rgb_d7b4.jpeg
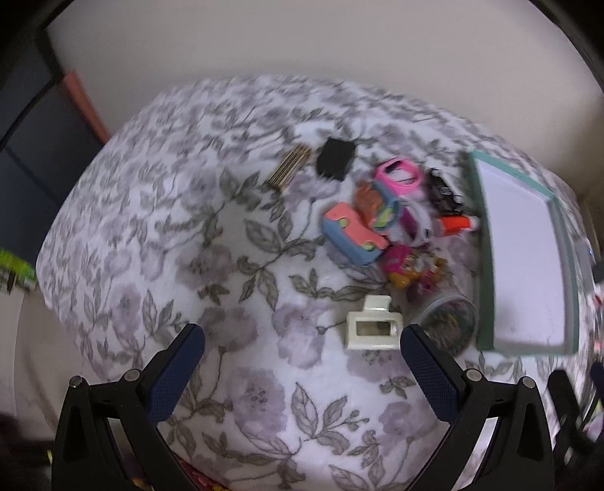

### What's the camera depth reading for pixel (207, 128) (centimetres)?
~35.7 cm

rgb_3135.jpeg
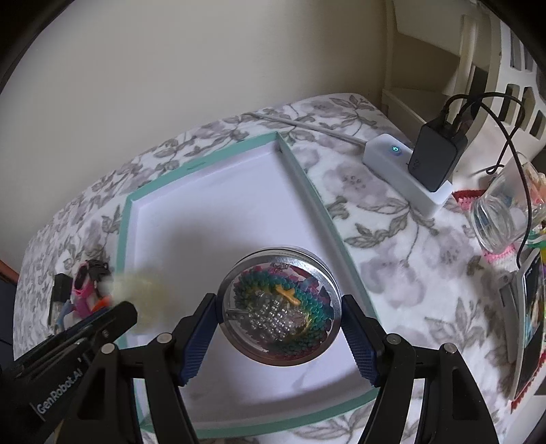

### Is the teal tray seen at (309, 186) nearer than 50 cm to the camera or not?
Yes

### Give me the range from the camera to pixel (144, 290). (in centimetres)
~19.4 cm

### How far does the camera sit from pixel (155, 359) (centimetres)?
~5.9 cm

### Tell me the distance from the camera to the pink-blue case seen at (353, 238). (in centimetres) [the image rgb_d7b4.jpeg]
~22.3 cm

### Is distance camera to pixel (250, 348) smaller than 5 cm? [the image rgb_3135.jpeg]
No

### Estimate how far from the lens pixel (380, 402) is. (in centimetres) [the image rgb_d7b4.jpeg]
~17.7 cm

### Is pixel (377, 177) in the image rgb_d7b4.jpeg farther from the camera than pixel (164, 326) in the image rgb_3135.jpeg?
Yes

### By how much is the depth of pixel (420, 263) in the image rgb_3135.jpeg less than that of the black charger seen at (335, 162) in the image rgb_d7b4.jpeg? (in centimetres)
9.2 cm

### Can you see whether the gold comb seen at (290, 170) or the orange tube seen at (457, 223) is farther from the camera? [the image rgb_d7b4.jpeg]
The gold comb

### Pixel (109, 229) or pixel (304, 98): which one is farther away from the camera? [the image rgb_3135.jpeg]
Pixel (304, 98)

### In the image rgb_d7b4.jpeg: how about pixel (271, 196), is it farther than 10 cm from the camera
Yes

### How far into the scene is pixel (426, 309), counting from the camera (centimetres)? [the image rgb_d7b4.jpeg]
~16.0 cm

